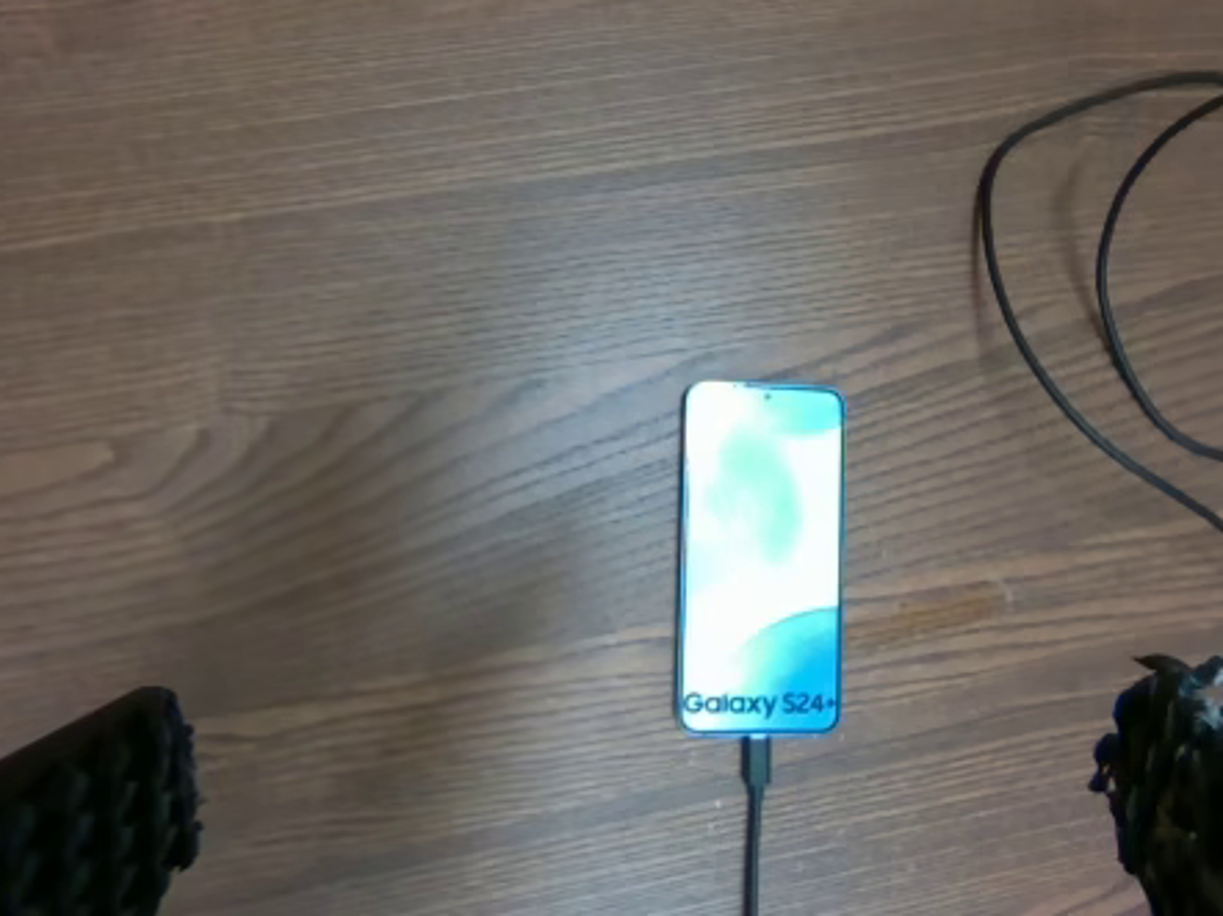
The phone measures 3 inches across.
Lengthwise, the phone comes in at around 6 inches.
